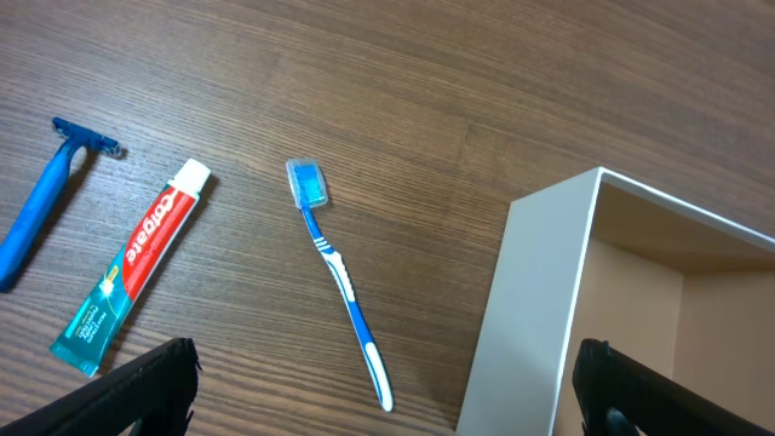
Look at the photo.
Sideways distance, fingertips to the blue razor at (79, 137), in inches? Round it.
8 in to the left.
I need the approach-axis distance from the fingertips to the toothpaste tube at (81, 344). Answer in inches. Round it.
4 in.
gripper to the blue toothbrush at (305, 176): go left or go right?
Left.
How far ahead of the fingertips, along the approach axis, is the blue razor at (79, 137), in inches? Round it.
7 in.
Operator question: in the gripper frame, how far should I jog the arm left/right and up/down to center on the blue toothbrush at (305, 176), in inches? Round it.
2 in to the left; 1 in down.
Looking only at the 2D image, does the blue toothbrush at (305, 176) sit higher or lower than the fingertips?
Higher.
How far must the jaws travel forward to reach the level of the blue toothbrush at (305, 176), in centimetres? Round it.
20 cm.
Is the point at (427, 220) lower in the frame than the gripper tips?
No.
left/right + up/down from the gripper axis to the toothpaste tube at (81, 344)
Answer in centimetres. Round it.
19 cm to the left; 10 cm down.
